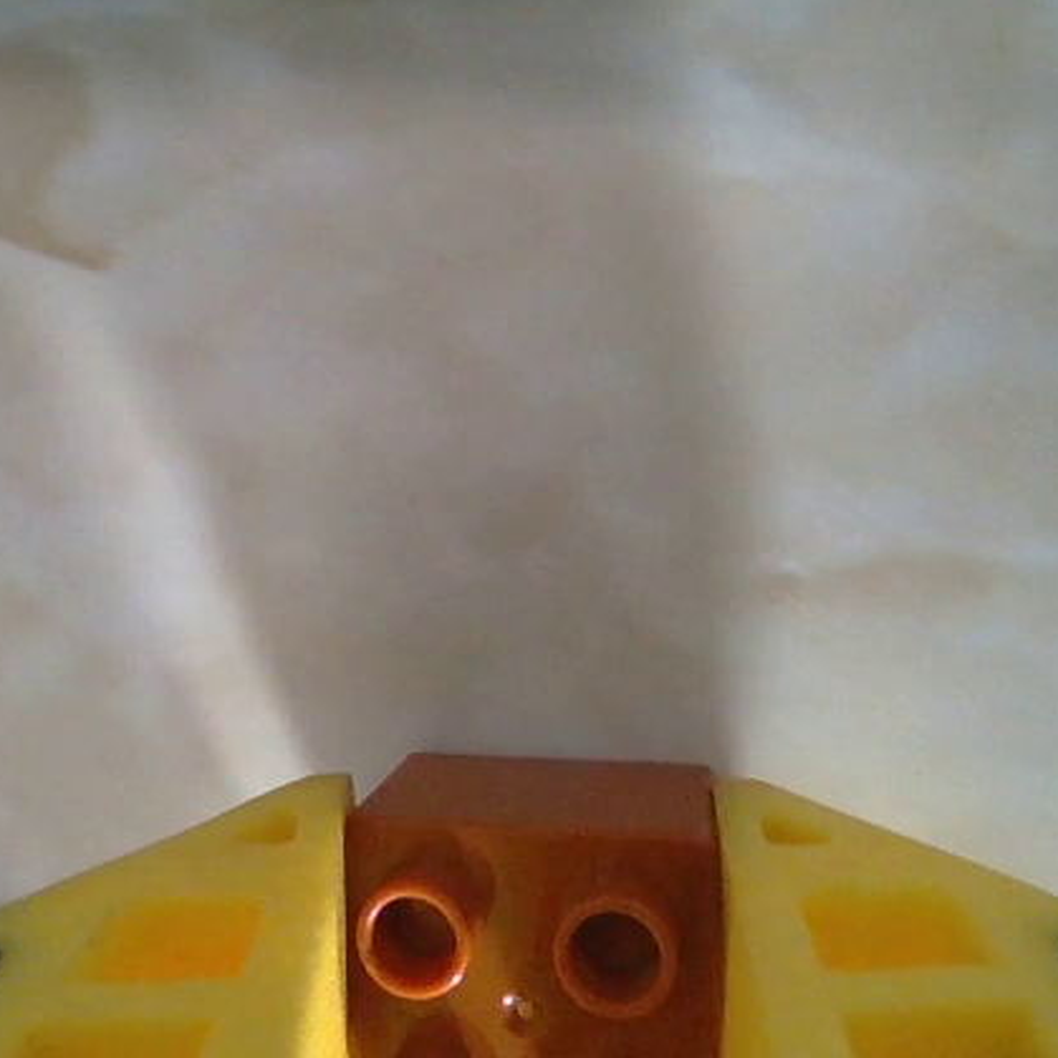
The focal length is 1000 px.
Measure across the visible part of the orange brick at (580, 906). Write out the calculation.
Actual size ≈ 2.6 cm
Endpoints: (349, 906), (720, 906)
Size in the image = 720 − 349 = 371 px
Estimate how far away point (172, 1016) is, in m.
0.06
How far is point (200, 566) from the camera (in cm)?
11.0
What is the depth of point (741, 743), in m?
0.10
